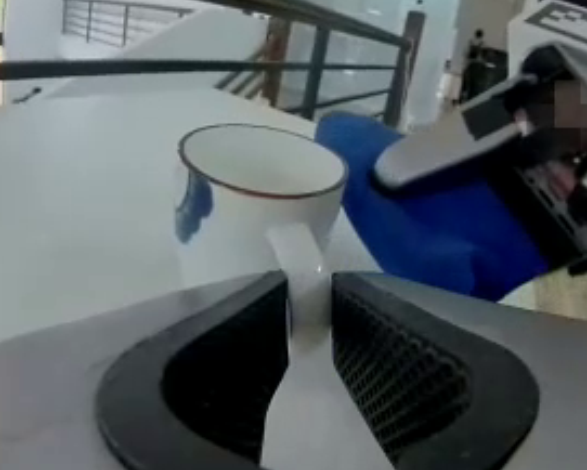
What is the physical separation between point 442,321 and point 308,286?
0.147 feet

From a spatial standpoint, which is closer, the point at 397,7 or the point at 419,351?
the point at 419,351

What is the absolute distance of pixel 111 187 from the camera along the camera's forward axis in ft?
0.929

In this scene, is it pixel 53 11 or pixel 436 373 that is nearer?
pixel 436 373

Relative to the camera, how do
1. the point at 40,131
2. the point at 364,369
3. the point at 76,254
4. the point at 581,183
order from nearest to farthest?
the point at 364,369
the point at 581,183
the point at 76,254
the point at 40,131

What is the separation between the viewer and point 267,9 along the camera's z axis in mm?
846

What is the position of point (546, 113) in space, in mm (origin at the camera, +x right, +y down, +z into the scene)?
(142, -57, 145)

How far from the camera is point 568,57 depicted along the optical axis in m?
0.127

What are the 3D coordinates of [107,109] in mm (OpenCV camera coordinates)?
(-293, -176, 444)

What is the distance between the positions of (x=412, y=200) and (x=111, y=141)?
35.2cm

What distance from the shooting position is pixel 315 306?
11.6 centimetres

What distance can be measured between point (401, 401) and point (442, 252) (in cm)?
8.4

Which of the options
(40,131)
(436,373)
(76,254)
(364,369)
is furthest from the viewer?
(40,131)

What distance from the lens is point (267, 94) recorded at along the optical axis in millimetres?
3532

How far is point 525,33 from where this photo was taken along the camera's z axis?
0.144 meters

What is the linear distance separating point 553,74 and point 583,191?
68 mm

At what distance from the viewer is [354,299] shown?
0.341 feet

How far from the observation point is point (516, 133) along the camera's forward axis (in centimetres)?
13.8

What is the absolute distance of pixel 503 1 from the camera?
315.2 centimetres

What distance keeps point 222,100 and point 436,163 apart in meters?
0.542

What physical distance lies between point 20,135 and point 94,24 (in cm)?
651.4

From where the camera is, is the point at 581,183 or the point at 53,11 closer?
the point at 581,183

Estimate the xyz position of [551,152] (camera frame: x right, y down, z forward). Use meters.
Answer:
(0.152, -0.038, 0.160)
